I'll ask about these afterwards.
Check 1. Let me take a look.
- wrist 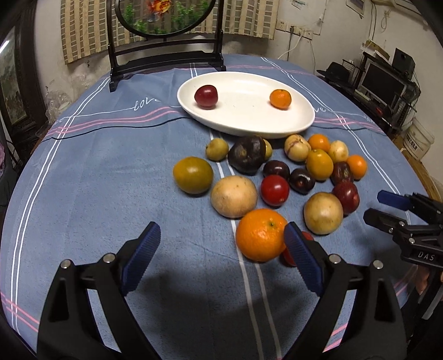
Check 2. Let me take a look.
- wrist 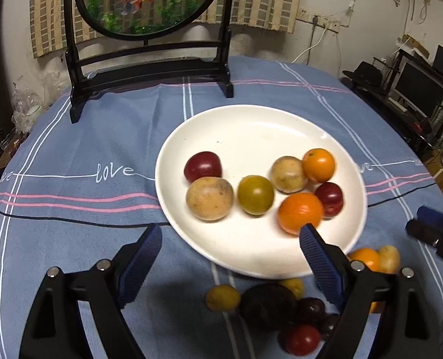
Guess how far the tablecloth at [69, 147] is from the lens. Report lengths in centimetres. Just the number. 25.5
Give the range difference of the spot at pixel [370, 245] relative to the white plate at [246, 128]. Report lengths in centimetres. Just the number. -10.8
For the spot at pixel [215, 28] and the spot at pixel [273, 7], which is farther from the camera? spot at pixel [215, 28]
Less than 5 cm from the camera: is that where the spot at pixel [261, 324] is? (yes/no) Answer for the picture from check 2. No
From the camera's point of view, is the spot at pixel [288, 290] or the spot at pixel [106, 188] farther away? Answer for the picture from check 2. spot at pixel [106, 188]
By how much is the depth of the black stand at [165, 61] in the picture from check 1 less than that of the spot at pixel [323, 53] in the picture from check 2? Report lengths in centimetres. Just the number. 52.8
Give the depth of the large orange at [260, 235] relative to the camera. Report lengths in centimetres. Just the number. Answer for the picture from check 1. 12.3
